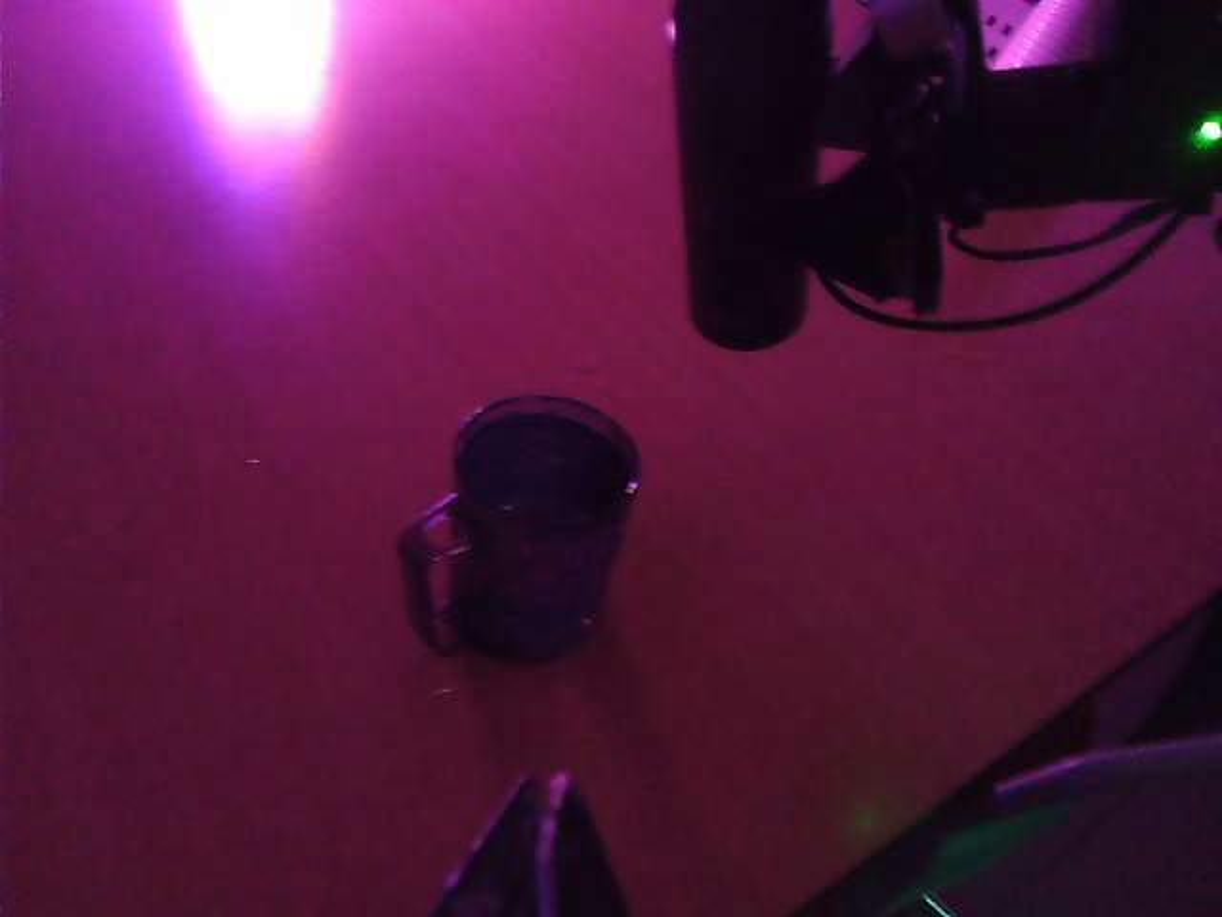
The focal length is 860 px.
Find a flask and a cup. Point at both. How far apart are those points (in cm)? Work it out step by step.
Flask: at (751, 172), depth ≈ 37.2 cm
Cup: at (535, 526), depth ≈ 33.7 cm
Difference across the image ≈ 17.3 cm
Depth difference = 37.2 - 33.7 = 3.5 cm
Straight-line distance = √(difference across the image² + depth difference²) = √(17.3² + 3.5²) = 17.7 cm
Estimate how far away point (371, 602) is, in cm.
41.4
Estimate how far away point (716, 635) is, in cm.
43.3
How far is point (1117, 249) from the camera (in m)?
0.84
